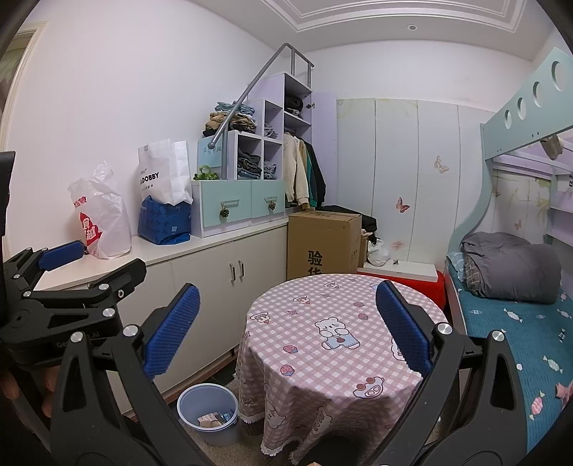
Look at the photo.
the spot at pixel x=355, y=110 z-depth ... 1.80 metres
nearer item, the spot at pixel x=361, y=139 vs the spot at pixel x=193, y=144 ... The spot at pixel x=193, y=144
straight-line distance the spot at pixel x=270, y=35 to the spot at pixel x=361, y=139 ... 1.41 metres
